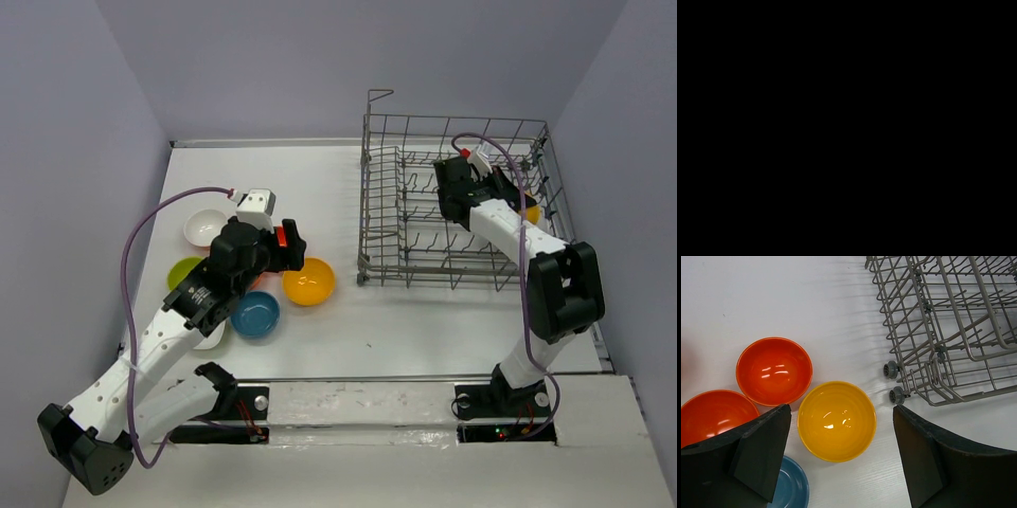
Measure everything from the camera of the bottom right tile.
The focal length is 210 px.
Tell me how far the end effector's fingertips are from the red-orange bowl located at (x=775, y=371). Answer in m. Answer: 0.223
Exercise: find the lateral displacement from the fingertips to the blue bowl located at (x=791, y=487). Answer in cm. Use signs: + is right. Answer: -8.4
